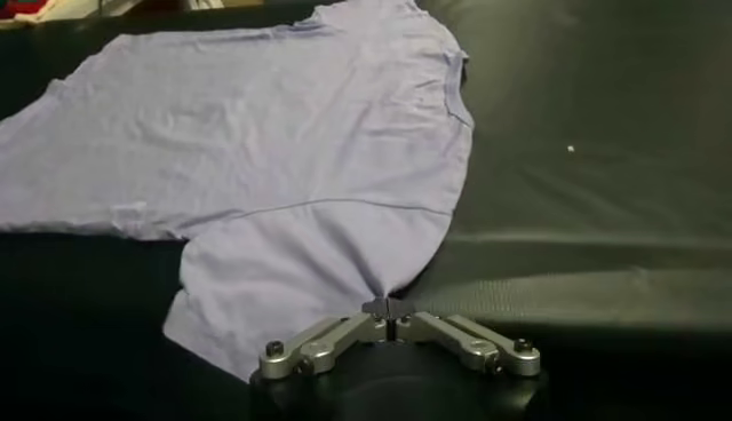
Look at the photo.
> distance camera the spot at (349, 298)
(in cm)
About 27 centimetres.
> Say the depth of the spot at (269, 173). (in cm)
About 35 centimetres.
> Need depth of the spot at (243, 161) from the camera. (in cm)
About 37 centimetres.
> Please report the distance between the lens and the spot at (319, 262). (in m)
About 0.28 metres.
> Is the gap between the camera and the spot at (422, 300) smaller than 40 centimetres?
Yes.
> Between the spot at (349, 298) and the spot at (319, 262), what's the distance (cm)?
About 3 centimetres.
